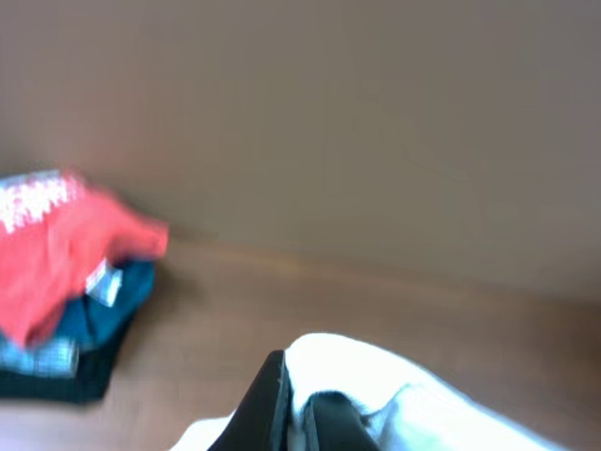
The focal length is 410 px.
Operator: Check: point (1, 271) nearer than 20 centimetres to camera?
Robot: no
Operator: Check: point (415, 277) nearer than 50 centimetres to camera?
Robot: no
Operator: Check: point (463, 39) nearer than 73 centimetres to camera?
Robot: yes
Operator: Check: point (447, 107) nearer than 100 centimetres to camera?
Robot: yes
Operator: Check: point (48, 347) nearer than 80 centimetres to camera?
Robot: yes
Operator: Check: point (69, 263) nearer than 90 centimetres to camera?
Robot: yes
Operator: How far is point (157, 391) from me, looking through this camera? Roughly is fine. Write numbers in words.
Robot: fifty-three centimetres
